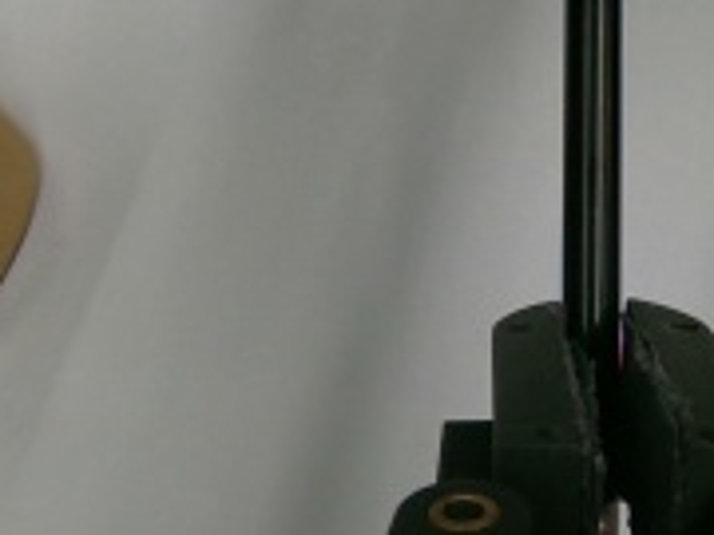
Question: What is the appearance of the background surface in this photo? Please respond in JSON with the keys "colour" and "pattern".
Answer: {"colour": "light grey", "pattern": "plain"}

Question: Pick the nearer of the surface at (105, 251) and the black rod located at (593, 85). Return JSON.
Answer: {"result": "black rod located at (593, 85)"}

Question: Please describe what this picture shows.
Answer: A dark gripper holds a glossy black rod upright in the frame against a plain light grey background, with part of a tan, rounded object visible at the left edge.

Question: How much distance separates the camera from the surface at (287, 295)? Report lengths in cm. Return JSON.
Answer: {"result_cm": 25.0}

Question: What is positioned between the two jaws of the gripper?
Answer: A slender black rod is positioned between the two jaws.

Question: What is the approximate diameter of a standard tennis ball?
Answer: A standard tennis ball is approximately 6.7 centimetres in diameter.

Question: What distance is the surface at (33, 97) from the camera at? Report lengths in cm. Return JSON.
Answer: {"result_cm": 28.7}

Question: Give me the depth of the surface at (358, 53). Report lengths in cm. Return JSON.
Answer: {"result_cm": 26.8}

